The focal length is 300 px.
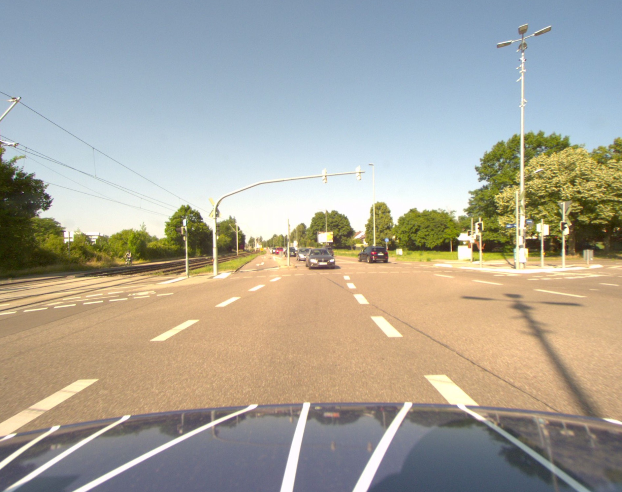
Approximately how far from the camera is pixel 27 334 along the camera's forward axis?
6.45m

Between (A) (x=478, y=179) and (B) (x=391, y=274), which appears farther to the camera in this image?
(A) (x=478, y=179)

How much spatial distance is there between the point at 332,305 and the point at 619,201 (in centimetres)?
3913

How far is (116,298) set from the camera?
433 inches

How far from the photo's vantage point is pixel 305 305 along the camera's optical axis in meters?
8.50

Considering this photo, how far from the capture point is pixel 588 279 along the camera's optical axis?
46.5 ft

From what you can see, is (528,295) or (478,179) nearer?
(528,295)

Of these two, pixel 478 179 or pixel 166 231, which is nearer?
pixel 478 179

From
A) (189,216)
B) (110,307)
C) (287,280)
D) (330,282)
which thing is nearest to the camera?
(110,307)

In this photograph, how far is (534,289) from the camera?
11249mm

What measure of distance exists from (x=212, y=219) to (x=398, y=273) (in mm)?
11700

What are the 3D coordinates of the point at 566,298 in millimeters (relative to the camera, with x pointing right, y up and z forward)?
(7846, -1606, 9323)

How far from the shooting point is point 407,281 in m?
13.7

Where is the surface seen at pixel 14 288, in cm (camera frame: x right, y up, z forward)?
(-1523, -216, 1514)

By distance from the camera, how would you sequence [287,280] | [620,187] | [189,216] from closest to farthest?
[287,280] → [620,187] → [189,216]

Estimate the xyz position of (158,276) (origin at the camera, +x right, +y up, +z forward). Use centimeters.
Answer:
(-1056, -211, 2052)

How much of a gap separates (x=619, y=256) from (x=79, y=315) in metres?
50.7

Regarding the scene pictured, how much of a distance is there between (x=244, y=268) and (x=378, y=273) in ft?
38.7

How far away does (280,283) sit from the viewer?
1363 cm

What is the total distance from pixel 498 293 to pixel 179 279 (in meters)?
16.3

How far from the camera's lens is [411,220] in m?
70.8

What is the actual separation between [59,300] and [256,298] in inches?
306

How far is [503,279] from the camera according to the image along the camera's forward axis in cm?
1442
